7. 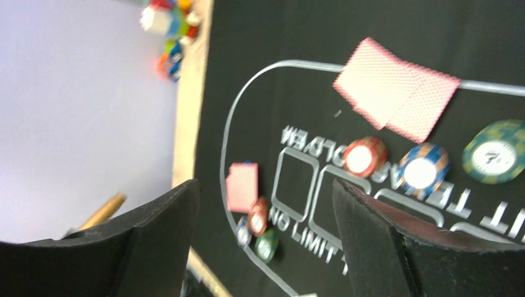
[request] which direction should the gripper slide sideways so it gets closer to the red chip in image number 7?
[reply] right
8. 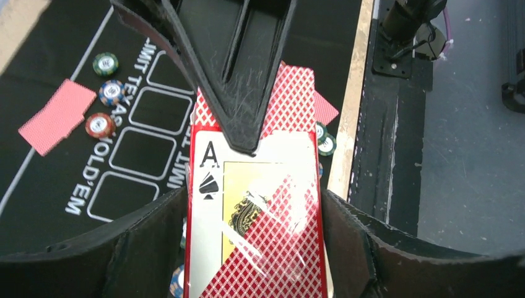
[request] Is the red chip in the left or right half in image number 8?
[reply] left
